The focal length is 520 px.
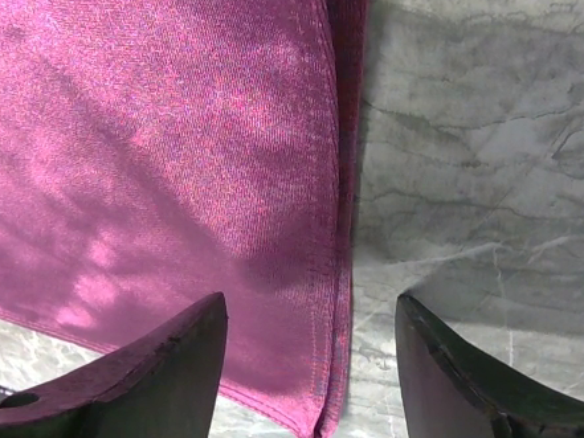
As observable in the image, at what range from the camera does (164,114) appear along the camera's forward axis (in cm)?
12.6

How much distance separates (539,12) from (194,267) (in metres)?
0.12

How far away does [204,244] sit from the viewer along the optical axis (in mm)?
156

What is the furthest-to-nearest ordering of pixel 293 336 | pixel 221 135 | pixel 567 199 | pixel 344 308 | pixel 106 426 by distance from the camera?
pixel 293 336
pixel 344 308
pixel 221 135
pixel 567 199
pixel 106 426

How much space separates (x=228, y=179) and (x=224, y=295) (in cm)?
4.2

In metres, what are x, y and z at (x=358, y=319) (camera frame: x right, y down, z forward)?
(0.021, 0.031, 0.160)

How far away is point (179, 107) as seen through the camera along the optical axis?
123mm

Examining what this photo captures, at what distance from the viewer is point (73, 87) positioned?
132 millimetres

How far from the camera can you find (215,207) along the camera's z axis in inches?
5.57

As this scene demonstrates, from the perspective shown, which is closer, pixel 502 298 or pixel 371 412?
pixel 502 298

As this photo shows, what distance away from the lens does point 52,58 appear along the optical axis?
0.13m

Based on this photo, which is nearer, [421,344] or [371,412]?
[421,344]

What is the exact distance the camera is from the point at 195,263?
0.17 metres

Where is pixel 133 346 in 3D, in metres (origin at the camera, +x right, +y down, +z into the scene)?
(-0.032, 0.026, 0.106)

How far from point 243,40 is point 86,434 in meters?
0.07

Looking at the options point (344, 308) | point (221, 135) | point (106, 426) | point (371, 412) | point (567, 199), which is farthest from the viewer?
point (371, 412)

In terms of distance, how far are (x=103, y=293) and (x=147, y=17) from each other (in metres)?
0.13

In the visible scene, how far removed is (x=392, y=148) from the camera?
0.11m

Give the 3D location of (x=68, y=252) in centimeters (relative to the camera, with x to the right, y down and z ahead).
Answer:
(-8.1, 1.2, 19.3)

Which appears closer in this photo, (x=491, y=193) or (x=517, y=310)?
(x=491, y=193)

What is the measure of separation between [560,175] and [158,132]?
9.2 cm

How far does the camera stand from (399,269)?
13.7cm

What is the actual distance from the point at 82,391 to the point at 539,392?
71mm
